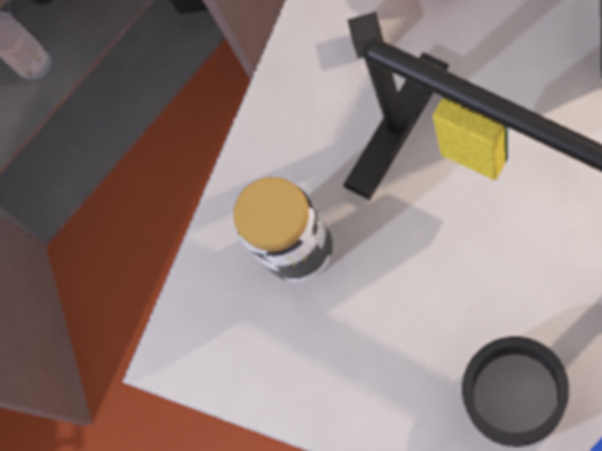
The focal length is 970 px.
am i right that the surface at (164, 55) is further from camera than the jar @ (283, 229)
Reply YES or NO.
=> YES
how far away is the surface at (490, 359) from the camera in this shot
I need it in metres. No need to be exact. Tell me briefly.
=> The surface at (490, 359) lies at roughly 0.9 m from the camera.
What's the depth of the surface at (154, 276) in this frame (metres)? No need to be exact. Tell me briefly.
=> From the viewpoint of this photo, the surface at (154, 276) is 1.8 m away.
What is the Euclidean distance between the surface at (164, 55) and the surface at (57, 177) (metres)? No need to be exact. Tell me briefly.
=> A string stretched from the surface at (164, 55) to the surface at (57, 177) would measure 0.3 m.
